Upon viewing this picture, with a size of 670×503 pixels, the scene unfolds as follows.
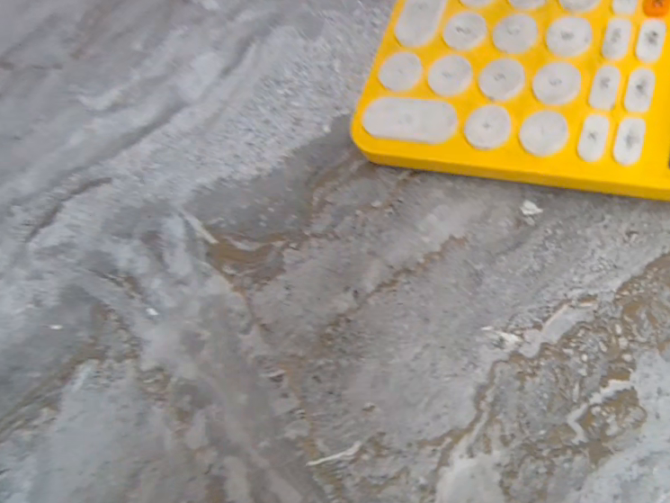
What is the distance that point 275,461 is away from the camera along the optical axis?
7.61 inches

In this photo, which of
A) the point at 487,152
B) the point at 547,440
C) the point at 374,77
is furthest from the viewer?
the point at 374,77

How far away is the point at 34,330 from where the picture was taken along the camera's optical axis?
0.25 m

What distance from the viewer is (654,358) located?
16.6cm

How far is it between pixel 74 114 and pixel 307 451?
0.586ft

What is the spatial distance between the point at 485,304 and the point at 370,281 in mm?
41

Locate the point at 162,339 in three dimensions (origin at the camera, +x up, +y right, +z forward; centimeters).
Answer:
(-3.0, -5.8, 22.8)

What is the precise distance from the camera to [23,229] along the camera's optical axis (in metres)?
0.27

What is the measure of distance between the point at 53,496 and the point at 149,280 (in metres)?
0.07

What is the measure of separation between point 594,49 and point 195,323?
0.17 m

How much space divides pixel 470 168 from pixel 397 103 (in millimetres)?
38

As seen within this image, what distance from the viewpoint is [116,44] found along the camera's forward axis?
0.31 m

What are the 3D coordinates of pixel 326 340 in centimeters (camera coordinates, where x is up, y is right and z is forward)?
(-2.9, -0.2, 20.7)

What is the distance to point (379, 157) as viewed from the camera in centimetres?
22.4

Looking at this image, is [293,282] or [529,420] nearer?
[529,420]

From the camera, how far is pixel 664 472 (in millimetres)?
151

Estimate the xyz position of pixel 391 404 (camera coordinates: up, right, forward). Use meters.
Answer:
(-0.046, 0.018, 0.189)

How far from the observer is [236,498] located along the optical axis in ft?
0.63

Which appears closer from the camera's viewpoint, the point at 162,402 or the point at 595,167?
the point at 595,167

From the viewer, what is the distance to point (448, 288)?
200mm

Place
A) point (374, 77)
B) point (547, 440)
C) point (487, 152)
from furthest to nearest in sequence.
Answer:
point (374, 77)
point (487, 152)
point (547, 440)

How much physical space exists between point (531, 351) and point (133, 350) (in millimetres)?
139

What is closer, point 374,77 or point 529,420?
point 529,420
